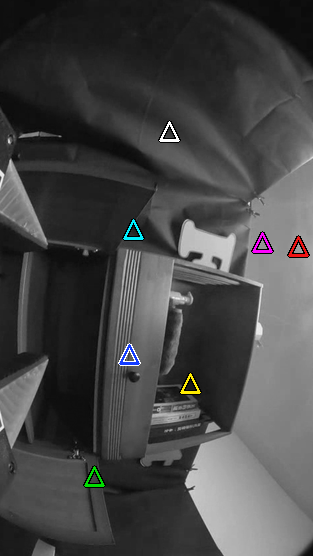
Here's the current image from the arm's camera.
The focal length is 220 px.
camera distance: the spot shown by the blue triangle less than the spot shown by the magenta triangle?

Yep.

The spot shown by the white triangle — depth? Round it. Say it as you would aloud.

Fifty-eight centimetres.

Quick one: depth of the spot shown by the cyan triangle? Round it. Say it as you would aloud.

Eighty-three centimetres.

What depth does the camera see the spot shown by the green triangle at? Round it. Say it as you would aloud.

Thirty-one centimetres.

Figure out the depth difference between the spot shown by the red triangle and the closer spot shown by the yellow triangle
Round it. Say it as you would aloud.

Sixty-four centimetres.

